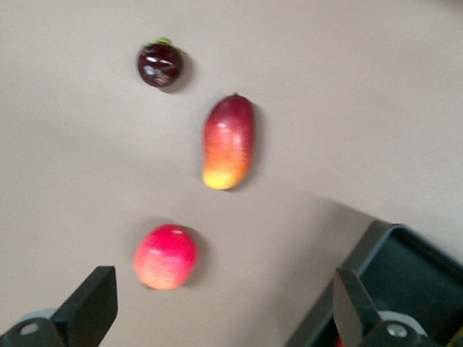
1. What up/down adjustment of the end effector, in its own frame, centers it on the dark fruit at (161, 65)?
up by 14.0 cm
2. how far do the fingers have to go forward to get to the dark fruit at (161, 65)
32.5 cm
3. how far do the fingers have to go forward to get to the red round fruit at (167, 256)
27.7 cm
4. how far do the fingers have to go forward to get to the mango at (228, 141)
29.3 cm
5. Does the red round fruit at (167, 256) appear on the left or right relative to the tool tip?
left
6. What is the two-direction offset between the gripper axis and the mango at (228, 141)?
left by 1.4 cm / up by 4.3 cm
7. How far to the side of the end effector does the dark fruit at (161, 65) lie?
left by 10.2 cm
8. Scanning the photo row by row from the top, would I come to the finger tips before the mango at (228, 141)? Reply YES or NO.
NO
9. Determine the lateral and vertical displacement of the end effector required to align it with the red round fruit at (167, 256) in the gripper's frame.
left by 8.8 cm / down by 9.5 cm
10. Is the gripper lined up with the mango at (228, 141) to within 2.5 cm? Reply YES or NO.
NO
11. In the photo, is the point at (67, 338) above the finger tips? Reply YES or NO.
NO
